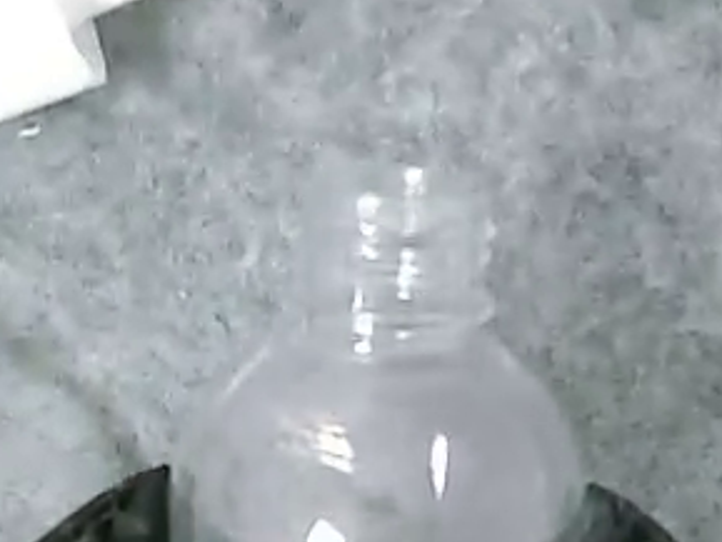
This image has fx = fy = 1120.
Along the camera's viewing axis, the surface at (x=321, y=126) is 16.6 centimeters out.
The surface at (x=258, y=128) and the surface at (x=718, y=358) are 7.7 centimeters apart.
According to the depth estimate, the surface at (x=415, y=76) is 16.6 centimeters from the camera.
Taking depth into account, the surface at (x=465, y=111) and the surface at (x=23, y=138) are 6.5 centimeters apart.
